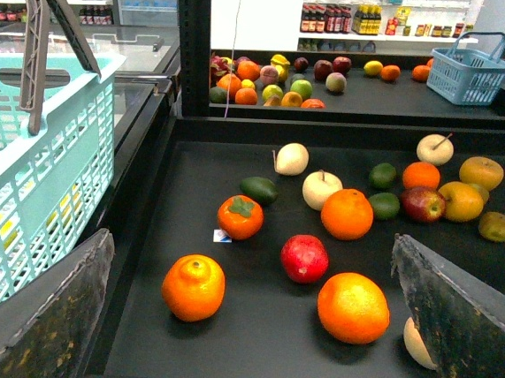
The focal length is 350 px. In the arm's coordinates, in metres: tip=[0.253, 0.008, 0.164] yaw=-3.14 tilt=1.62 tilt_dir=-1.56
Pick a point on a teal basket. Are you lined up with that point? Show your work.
Teal basket: pixel (10, 175)
Spot straight below the gripper: below the picture
Error right in the picture ~ -0.159 m
Error up in the picture ~ 0.141 m
Picture right, in the arm's axes = (cos(yaw), sin(yaw)) = (cos(-3.14), sin(-3.14)) = (-1.000, -0.002)
Picture up, in the arm's axes = (-sin(yaw), cos(yaw)) = (0.002, -1.000)
Move = error right * picture right + error up * picture up = -0.159 * (-1.000, -0.002) + 0.141 * (0.002, -1.000) = (0.159, -0.141) m
Target = tip + move = (0.253, 0.008) + (0.159, -0.141) = (0.412, -0.133) m
Length of the move = sqrt(0.159**2 + (-0.141)**2) = 0.213 m
Lined up (within 0.02 m)? 0.213 >= 0.02, so no
